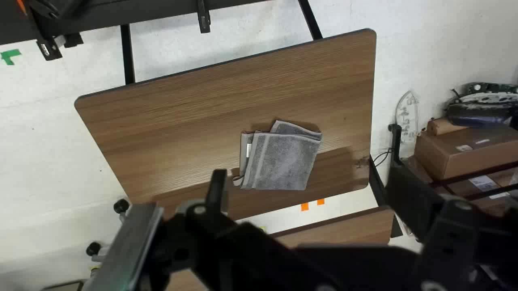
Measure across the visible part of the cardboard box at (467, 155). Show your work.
True size ≈ 22.3 cm
Opposite edges: (465, 129), (469, 173)
Size in the image = √((469 − 465)² + (173 − 129)²) = 44 px
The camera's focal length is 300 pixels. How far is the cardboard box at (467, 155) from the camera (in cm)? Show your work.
Distance from the camera = focal length × true size / size in the image = 300 × 22.3 / 44 = 152.0 cm
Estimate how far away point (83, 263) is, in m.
1.837
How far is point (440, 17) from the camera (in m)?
1.276
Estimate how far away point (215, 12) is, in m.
1.142
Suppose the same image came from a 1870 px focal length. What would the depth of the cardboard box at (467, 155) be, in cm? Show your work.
Distance from the camera = focal length × true size / size in the image = 1870 × 22.3 / 44 = 947.8 cm
